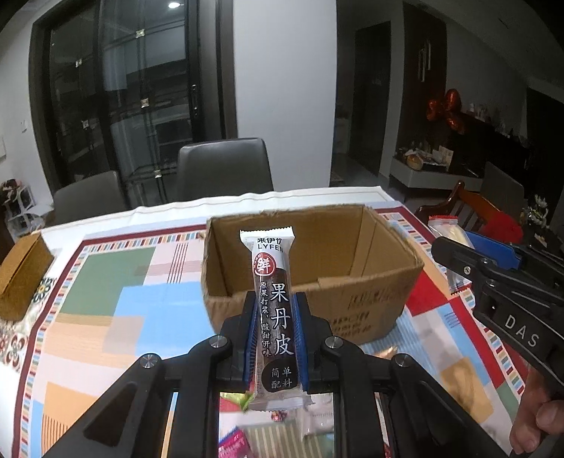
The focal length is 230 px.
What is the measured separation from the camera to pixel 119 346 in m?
0.267

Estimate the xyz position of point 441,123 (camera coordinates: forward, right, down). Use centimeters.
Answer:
(199.5, 184.7, -124.2)

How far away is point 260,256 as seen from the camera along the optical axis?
121 millimetres

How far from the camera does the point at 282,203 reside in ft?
2.112

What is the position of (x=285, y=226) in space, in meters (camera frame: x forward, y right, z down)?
(0.323, 0.006, -0.004)

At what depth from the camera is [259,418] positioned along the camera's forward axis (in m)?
0.208

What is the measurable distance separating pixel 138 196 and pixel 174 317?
1.506 meters

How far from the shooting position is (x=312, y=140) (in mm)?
1361

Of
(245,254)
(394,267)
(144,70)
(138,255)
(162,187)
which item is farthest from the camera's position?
(162,187)

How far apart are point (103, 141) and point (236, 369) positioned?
180.1 cm

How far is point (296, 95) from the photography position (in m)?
1.182

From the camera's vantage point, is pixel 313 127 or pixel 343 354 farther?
pixel 313 127

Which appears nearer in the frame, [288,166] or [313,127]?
[313,127]

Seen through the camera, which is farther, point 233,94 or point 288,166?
point 288,166

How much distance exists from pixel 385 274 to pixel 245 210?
46.0 centimetres

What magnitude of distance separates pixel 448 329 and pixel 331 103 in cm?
132.8

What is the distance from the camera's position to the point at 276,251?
124 millimetres

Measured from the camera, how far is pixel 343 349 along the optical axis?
0.238ft

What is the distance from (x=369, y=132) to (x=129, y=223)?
10.091 feet

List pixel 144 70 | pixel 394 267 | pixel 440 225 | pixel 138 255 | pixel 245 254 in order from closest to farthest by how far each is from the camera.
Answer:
pixel 440 225
pixel 394 267
pixel 245 254
pixel 138 255
pixel 144 70

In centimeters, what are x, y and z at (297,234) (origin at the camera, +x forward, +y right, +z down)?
(33.4, 2.2, 0.8)

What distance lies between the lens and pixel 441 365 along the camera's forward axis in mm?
243

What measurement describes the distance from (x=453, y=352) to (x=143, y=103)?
174.6 centimetres
